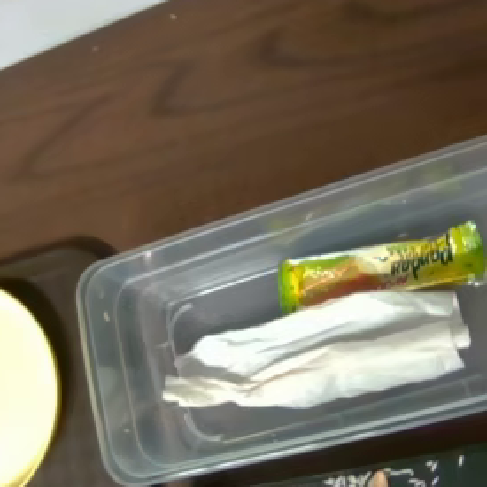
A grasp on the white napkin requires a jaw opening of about 6 centimeters.
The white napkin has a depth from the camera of 36 centimeters.
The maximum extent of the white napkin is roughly 20 centimeters.
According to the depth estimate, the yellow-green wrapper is 36 centimeters from the camera.
